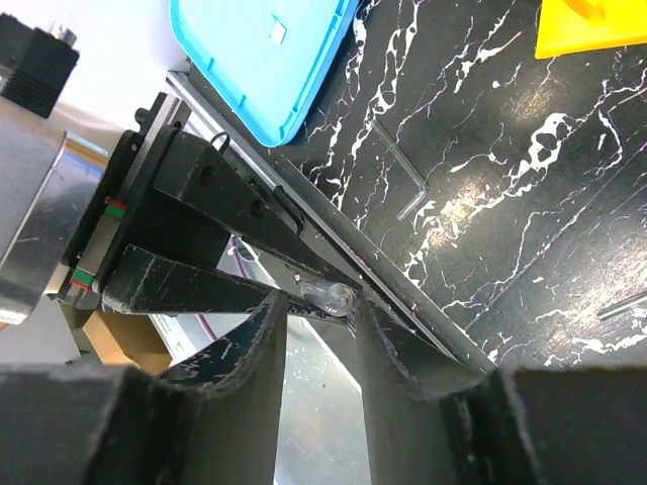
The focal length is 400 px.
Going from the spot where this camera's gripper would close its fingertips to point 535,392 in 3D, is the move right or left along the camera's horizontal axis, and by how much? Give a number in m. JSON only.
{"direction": "right", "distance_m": 0.019}

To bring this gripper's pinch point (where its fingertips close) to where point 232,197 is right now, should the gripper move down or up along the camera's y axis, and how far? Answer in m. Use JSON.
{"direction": "up", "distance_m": 0.038}

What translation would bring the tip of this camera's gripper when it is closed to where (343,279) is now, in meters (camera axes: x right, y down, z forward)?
(0.010, -0.003, 0.049)

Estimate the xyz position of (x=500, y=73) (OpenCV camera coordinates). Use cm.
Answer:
(13.9, -13.9, 31.4)

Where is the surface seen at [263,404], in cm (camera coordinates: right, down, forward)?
(-1.4, 3.4, 8.5)

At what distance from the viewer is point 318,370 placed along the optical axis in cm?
54.6

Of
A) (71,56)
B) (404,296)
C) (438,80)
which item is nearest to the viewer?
(71,56)

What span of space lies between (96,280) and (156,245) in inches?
0.99

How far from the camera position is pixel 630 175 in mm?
269

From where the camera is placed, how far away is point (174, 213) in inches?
5.81

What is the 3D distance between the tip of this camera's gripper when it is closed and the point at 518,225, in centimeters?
24.3

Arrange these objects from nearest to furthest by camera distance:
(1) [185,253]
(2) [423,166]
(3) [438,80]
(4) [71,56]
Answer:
1. (4) [71,56]
2. (1) [185,253]
3. (3) [438,80]
4. (2) [423,166]

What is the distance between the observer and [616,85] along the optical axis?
265 millimetres

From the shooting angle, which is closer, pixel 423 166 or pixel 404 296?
pixel 423 166

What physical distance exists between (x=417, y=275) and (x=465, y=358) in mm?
94

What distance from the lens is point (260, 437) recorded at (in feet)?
0.267

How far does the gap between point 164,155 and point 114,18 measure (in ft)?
1.986

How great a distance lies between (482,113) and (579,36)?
8.3cm

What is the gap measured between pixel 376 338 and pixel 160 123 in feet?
0.337

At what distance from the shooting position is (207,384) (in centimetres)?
6.4

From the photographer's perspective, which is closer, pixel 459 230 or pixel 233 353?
pixel 233 353

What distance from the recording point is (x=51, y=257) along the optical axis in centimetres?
8.0

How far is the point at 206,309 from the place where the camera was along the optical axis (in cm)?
15.6

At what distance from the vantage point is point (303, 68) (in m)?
0.450

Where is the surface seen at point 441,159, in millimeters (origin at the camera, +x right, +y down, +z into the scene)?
(105, -81, 364)

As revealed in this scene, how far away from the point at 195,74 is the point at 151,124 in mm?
593

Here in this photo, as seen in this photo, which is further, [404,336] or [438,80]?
[438,80]
